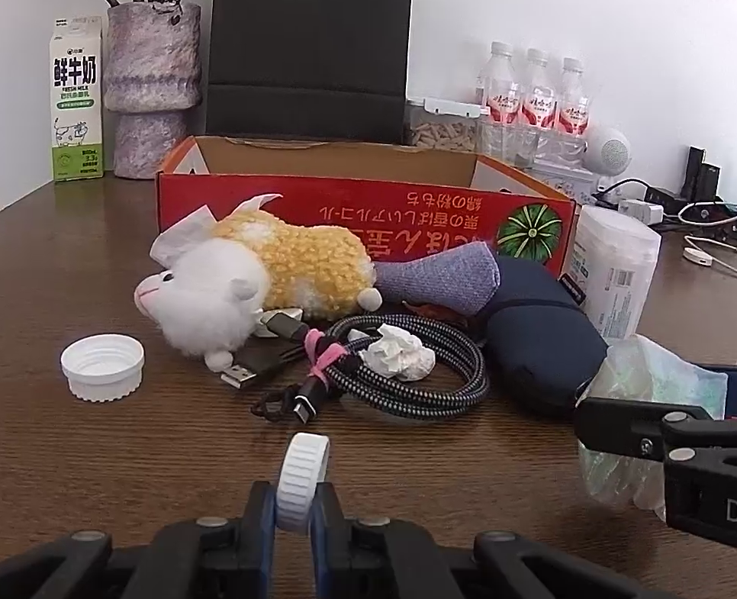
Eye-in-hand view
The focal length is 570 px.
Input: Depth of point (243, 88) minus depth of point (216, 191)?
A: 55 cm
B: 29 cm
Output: B: 29 cm
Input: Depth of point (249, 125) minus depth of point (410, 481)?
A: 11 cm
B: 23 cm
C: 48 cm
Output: C: 48 cm
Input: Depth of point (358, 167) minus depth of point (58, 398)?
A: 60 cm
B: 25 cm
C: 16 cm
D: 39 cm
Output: D: 39 cm
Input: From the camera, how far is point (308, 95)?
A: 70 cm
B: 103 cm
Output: A: 70 cm
